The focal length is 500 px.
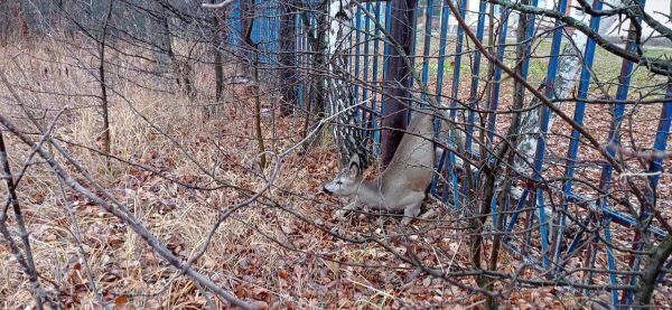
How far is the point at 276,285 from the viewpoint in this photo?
117 inches

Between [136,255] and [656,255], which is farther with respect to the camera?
[136,255]

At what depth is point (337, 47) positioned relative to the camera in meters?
3.88

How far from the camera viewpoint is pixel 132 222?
0.98m

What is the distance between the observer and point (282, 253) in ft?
10.4

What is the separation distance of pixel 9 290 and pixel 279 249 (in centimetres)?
152

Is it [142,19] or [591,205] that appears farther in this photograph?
[142,19]

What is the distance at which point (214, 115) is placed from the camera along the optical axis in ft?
18.3

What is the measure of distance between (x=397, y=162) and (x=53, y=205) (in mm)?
2522

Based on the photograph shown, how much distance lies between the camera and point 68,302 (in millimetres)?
2701

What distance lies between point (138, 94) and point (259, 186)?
9.17 feet

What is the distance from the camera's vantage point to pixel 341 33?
4.04 m

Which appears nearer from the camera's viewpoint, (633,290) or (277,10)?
(633,290)

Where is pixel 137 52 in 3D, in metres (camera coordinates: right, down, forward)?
(-2.57, -1.33, 6.46)

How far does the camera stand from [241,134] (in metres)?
5.23

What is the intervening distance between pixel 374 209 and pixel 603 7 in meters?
1.95

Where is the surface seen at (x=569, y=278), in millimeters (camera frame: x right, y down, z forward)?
(905, 477, 1938)

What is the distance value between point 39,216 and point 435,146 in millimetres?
2853

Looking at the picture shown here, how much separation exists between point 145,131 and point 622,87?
4198 mm

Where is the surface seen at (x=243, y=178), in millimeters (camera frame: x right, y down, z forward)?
(-797, 203, 4312)

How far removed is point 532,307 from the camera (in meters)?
2.60

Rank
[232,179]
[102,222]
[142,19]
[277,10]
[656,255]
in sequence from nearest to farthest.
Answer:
[656,255] → [102,222] → [232,179] → [277,10] → [142,19]

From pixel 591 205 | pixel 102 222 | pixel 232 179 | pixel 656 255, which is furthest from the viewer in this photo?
pixel 232 179
